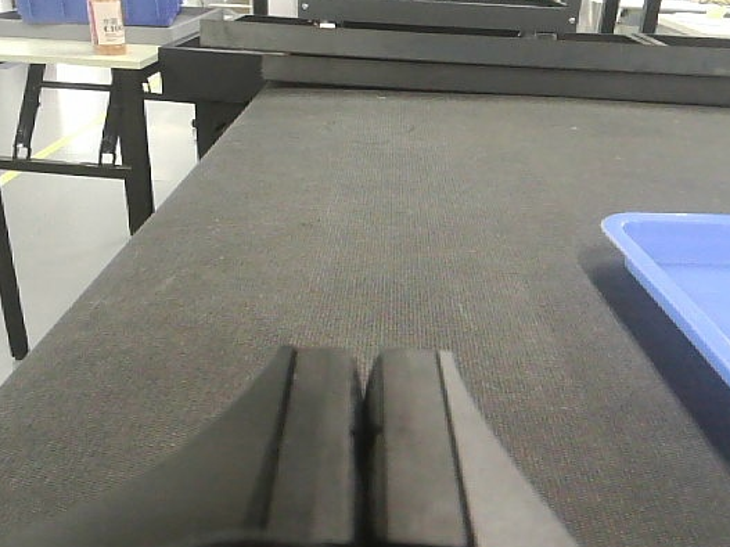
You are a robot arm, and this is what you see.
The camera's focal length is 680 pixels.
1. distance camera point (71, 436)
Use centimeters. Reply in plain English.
Depth: 30.3 centimetres.
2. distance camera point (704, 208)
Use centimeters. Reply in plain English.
Depth: 60.3 centimetres.
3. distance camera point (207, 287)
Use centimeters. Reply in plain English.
Depth: 43.3 centimetres.
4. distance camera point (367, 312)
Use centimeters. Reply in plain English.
Depth: 41.3 centimetres.
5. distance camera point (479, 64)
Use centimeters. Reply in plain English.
Depth: 96.0 centimetres.
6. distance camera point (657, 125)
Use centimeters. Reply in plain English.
Depth: 86.3 centimetres.
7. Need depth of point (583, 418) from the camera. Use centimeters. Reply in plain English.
Maybe 33.3 centimetres.
